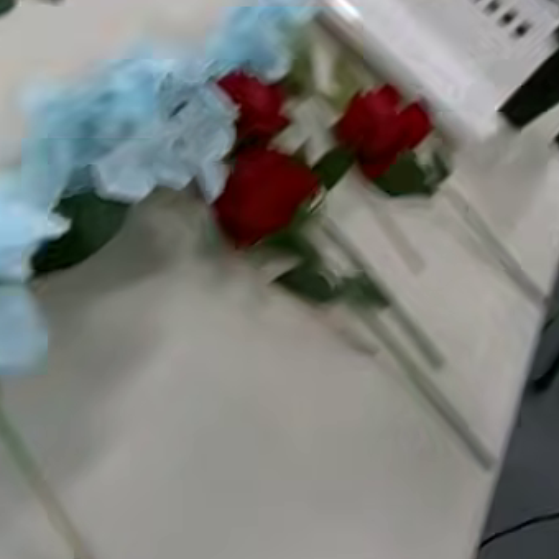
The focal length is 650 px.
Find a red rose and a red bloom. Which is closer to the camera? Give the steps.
Red rose: at (260, 194), depth ≈ 47.3 cm
Red bloom: at (375, 129), depth ≈ 61.1 cm
Compare the depths: 47.3 < 61.1
Answer: red rose
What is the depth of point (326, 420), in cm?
46.1
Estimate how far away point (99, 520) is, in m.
0.35
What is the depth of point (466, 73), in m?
0.86
